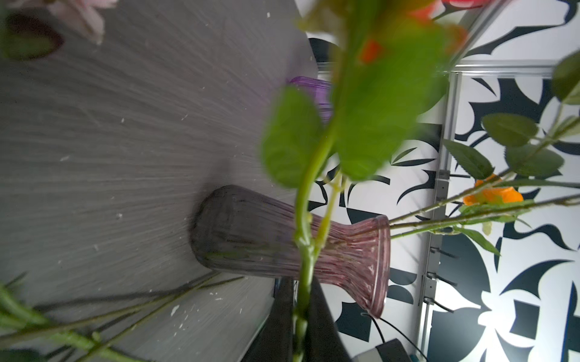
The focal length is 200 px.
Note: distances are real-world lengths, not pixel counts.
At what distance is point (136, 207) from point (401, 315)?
2.716 feet

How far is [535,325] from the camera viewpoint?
593 millimetres

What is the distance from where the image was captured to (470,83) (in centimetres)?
65.8

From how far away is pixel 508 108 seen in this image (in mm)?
629

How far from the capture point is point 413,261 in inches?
26.87

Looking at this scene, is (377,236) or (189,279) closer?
(377,236)

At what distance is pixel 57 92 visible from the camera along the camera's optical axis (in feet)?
0.395

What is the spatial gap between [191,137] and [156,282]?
0.144 m

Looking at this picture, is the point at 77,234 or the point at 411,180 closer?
the point at 77,234

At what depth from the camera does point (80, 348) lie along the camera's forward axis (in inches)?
5.72

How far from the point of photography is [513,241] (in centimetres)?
61.3

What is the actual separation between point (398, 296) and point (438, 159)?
453 millimetres

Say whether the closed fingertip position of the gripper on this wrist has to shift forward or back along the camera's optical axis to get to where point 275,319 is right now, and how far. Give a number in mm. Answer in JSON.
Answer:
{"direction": "back", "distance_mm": 28}

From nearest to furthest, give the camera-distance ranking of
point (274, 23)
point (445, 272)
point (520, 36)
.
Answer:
1. point (274, 23)
2. point (520, 36)
3. point (445, 272)

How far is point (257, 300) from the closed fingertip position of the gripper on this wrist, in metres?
0.450

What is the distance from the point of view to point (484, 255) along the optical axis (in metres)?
0.632

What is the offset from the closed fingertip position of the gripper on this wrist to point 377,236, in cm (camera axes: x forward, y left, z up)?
(10.9, -8.1, -0.8)

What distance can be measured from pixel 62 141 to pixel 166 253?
0.426 ft

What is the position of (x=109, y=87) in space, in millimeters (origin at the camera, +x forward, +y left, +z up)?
(144, 135, 57)

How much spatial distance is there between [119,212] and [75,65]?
9.9 cm

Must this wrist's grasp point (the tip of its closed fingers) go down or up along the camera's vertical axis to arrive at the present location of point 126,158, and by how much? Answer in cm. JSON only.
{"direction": "up", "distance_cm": 6.2}

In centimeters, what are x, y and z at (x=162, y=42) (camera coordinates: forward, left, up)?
(17.7, 11.8, 10.7)

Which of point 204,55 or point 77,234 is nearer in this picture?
point 77,234

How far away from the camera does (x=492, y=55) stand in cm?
57.9

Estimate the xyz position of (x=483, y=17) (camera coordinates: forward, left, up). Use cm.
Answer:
(43.4, -39.9, 31.3)

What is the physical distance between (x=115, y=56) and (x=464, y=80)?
875 millimetres

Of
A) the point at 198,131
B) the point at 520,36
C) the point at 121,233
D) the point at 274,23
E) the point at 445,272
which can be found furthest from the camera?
the point at 445,272
